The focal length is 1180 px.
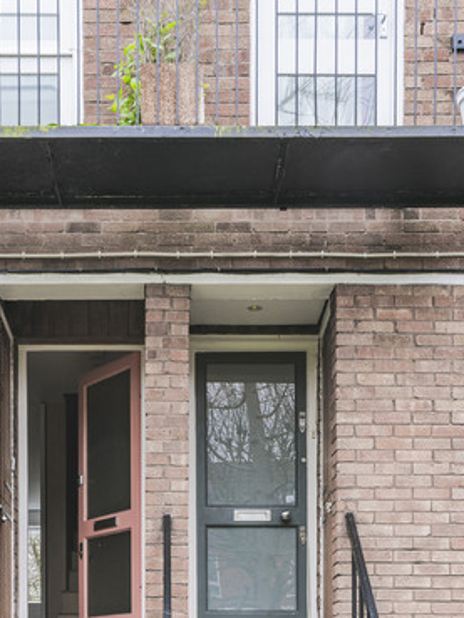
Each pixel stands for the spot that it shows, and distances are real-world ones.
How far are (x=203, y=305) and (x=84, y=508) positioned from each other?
183 centimetres

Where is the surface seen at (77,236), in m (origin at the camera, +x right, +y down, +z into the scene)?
(-0.84, -0.39, 6.42)

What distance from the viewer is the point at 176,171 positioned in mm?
6007

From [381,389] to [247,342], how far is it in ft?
4.36

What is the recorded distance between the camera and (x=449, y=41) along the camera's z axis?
6.61 meters

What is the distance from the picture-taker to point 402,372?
20.9 ft

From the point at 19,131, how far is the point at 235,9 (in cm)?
143

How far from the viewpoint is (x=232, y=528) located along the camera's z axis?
728cm

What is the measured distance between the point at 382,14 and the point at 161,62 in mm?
1359

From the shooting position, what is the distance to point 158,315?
21.0ft

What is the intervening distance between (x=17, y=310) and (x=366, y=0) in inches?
109

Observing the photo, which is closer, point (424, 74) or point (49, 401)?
point (424, 74)

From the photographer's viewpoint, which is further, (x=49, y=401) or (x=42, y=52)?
(x=49, y=401)

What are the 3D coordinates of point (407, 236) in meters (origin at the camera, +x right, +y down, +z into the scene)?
(0.95, -0.39, 6.49)

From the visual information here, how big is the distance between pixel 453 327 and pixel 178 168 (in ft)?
5.66

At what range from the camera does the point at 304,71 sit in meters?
6.73

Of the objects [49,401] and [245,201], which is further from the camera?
[49,401]

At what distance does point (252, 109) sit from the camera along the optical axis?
21.5 ft

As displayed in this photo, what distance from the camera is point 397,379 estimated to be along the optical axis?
636 centimetres

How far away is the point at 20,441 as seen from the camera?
7420 millimetres

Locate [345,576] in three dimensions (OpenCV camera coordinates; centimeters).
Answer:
(60, 141, 618)
